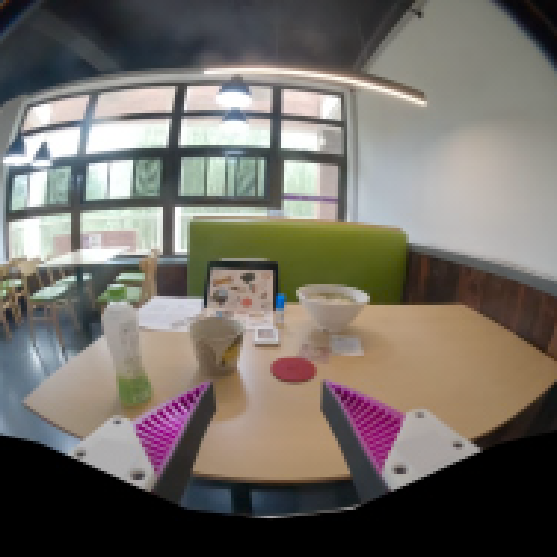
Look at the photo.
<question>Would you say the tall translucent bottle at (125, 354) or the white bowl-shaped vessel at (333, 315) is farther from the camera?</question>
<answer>the white bowl-shaped vessel</answer>
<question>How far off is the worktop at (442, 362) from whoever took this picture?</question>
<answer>490 mm</answer>
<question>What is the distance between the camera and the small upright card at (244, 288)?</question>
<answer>860 mm</answer>
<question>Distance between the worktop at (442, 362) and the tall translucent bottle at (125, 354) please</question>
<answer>635 mm</answer>
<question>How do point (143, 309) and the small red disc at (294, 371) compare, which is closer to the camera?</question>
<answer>the small red disc at (294, 371)</answer>
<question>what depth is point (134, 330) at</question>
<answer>324 mm</answer>
